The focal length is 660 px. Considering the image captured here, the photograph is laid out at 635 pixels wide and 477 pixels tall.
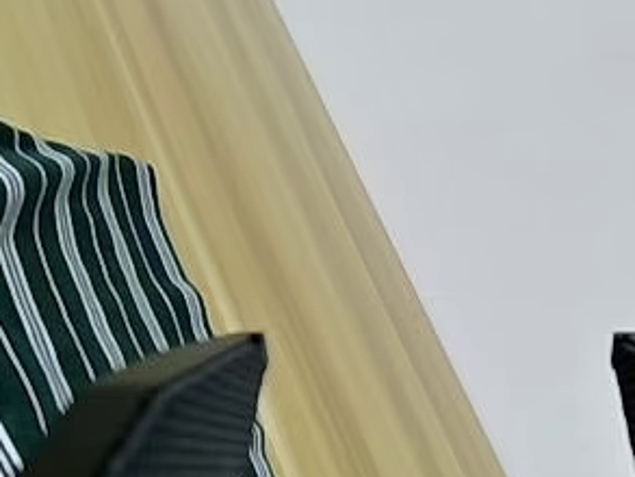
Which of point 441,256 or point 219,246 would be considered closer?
point 219,246

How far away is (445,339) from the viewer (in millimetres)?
637

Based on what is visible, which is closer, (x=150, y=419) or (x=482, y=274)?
(x=150, y=419)

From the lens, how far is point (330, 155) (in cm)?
68.0

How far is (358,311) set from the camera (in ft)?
1.772

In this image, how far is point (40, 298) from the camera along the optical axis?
0.805 ft

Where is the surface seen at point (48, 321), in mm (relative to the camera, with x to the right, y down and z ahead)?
(-95, 30, 243)

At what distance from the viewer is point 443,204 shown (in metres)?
0.653

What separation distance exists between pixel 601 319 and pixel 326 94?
365 mm

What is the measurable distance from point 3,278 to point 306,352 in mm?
221

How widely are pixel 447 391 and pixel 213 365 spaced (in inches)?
21.55

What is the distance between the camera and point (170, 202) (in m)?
0.366

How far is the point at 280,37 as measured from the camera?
0.731 m

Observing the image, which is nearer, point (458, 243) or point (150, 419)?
point (150, 419)

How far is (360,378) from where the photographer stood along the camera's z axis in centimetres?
47.6

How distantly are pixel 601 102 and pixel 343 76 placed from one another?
10.37 inches

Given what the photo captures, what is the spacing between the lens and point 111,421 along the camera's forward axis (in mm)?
67

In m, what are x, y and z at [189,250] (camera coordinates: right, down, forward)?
(-0.067, 0.007, 0.360)

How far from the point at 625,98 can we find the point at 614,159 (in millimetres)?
56

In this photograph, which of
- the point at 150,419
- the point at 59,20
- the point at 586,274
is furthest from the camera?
the point at 586,274

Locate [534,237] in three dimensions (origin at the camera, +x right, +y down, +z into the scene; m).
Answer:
(0.205, -0.001, 0.609)

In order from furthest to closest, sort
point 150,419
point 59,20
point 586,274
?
point 586,274 → point 59,20 → point 150,419

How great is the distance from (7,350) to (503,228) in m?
0.492
